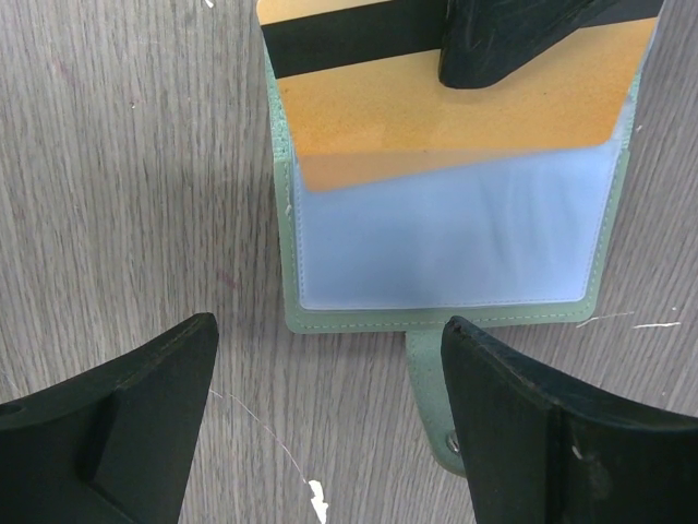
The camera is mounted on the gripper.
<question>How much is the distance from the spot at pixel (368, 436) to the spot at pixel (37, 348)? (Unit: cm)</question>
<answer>12.4 centimetres</answer>
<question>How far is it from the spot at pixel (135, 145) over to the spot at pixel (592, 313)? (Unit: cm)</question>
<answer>16.0 centimetres</answer>
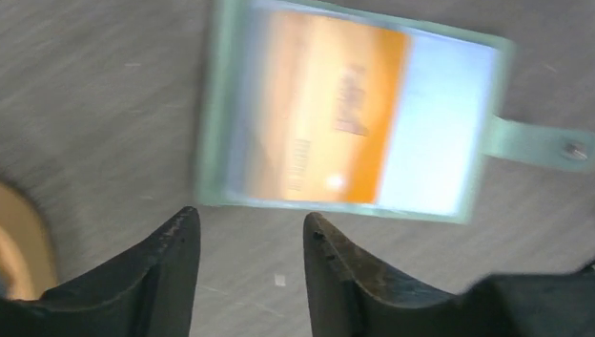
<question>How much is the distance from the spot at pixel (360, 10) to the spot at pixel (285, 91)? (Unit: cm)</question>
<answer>5.9 centimetres</answer>
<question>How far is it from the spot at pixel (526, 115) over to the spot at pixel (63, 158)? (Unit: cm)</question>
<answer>25.1 centimetres</answer>
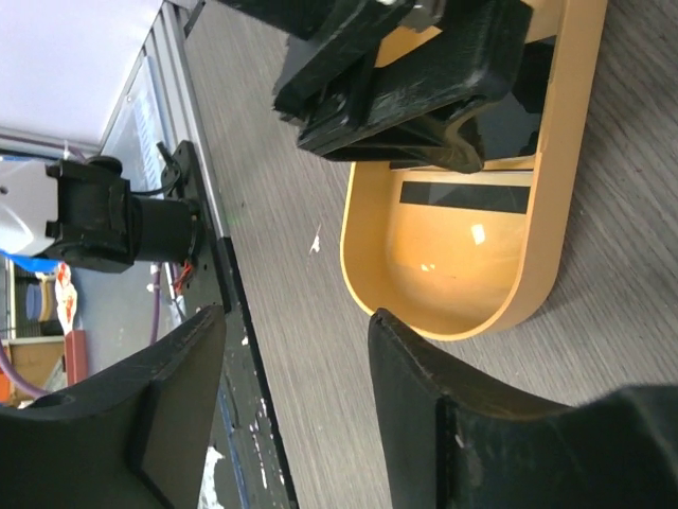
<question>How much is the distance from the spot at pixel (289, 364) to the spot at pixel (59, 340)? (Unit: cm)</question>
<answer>371.9 centimetres</answer>
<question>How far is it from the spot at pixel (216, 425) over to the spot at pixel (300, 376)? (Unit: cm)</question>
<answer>12.9 centimetres</answer>
